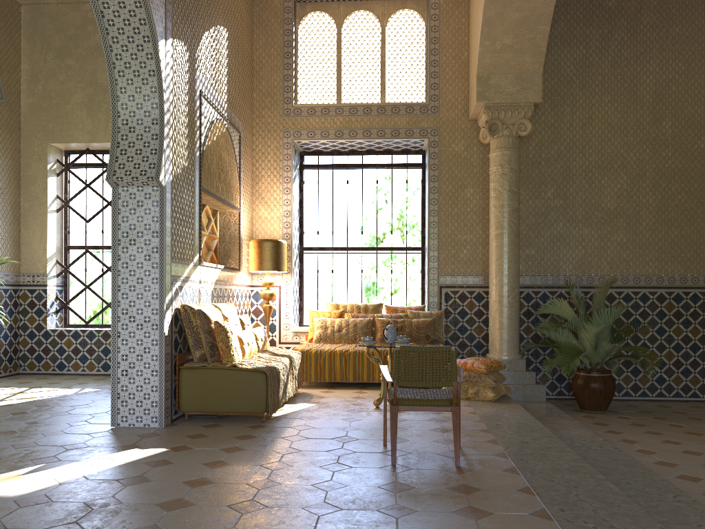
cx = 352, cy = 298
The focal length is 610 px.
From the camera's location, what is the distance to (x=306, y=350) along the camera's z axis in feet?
37.5

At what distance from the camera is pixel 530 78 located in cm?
1134

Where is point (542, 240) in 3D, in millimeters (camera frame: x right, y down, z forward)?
(3878, -1178, 12417)

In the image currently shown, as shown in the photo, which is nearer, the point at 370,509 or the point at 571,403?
the point at 370,509

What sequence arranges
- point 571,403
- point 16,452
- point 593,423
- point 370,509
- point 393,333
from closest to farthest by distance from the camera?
point 370,509
point 16,452
point 393,333
point 593,423
point 571,403

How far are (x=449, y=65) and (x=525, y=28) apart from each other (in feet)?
6.72

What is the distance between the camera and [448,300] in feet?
41.2

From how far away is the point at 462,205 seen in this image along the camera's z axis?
41.1 feet

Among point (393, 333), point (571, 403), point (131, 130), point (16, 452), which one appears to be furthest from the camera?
point (571, 403)

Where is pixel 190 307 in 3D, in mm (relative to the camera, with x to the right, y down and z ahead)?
(-2245, 124, 8440)

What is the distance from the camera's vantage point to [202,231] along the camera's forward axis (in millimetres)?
10242

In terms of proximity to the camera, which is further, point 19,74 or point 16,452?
point 19,74

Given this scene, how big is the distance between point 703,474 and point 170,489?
6.00m

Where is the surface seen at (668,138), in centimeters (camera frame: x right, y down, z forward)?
(634, -322, 1225)

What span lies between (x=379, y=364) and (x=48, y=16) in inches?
417

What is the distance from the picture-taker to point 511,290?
11.6 metres

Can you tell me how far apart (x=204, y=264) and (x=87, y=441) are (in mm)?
3357

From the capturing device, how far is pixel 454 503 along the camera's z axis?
5.01 meters

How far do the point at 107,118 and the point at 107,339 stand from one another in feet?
15.4

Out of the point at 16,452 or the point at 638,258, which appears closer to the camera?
the point at 16,452

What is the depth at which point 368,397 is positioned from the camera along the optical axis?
10.3 m

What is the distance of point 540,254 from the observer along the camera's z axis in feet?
40.8

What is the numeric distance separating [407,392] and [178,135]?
477 centimetres
